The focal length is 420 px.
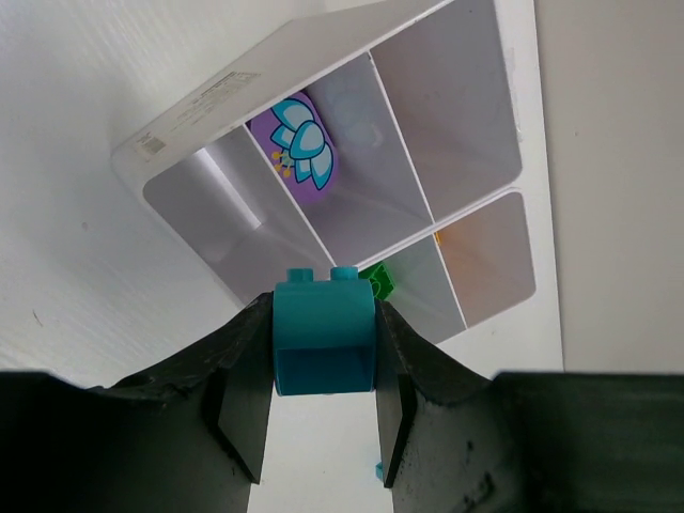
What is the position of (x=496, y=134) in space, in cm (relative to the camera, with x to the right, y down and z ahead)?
(7.5, -6.2, 20.4)

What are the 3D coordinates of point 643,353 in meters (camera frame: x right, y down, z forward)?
(0.432, 0.133, 0.594)

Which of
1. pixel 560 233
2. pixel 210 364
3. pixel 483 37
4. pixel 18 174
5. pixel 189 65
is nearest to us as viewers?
pixel 210 364

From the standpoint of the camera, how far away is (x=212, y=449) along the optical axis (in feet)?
0.240

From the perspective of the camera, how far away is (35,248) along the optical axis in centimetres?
21.2

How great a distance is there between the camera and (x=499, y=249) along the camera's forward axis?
0.270 meters

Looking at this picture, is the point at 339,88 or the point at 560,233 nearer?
the point at 339,88

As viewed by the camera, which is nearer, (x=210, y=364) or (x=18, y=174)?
(x=210, y=364)

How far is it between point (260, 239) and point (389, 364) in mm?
190

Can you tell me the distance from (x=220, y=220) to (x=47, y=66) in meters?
0.113

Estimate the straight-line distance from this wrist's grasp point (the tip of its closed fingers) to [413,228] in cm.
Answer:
8.8

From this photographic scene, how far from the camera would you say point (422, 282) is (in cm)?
27.5

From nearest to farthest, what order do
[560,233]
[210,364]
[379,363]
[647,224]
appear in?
[210,364] → [379,363] → [647,224] → [560,233]

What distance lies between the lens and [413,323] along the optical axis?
299mm

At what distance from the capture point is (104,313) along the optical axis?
0.244 meters

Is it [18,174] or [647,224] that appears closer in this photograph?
[18,174]

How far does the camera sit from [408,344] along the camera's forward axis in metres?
0.098

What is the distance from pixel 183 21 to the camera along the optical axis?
21.5cm

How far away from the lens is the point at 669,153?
1.245ft

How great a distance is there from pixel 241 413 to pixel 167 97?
0.192 meters

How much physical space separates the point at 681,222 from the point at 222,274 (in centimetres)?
44.5

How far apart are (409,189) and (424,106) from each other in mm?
54

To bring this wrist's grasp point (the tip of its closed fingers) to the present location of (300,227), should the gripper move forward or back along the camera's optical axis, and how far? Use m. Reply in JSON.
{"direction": "forward", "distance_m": 0.059}

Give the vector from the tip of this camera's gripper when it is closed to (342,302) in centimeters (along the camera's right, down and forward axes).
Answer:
(0.6, -0.3, -1.7)

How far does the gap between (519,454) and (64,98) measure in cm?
23.8

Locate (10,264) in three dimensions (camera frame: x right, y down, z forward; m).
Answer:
(-0.166, 0.002, 0.208)

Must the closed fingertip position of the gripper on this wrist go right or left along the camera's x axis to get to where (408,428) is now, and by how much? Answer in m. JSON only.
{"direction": "right", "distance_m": 0.016}
